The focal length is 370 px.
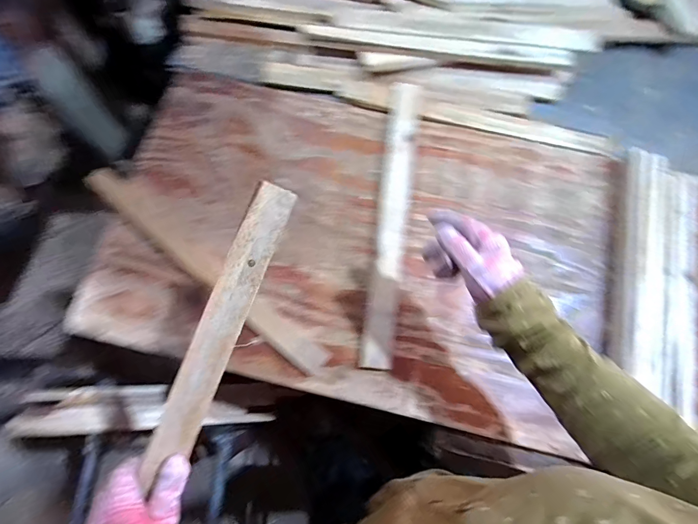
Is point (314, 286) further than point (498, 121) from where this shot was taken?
No

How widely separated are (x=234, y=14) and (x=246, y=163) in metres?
0.321

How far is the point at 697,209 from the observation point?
60.3 centimetres

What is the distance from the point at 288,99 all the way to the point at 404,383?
21.09 inches

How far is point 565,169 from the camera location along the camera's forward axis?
0.664 meters

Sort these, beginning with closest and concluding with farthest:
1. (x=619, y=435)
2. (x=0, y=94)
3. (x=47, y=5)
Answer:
(x=619, y=435) < (x=0, y=94) < (x=47, y=5)

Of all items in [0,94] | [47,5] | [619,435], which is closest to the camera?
[619,435]

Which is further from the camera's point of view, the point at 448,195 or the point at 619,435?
the point at 448,195

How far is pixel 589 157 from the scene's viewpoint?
667mm

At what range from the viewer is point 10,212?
32.15 inches

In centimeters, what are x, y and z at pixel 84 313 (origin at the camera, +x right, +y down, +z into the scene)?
(-41.4, 8.0, 58.6)

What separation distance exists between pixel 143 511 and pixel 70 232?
1.380m

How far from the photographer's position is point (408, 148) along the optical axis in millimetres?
656

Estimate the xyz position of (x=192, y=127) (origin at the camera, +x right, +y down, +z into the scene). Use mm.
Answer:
(-284, -245, 679)

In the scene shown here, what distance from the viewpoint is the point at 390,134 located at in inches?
25.64

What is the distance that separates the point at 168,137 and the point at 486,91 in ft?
1.973

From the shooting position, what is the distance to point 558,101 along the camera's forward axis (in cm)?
69.4

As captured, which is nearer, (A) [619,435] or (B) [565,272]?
(A) [619,435]

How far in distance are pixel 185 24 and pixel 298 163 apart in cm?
38.0

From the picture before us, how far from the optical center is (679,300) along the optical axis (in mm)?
555

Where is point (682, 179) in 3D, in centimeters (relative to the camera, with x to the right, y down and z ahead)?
(54.9, -13.6, 61.5)

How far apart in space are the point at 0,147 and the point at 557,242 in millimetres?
1089

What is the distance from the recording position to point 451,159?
672 mm
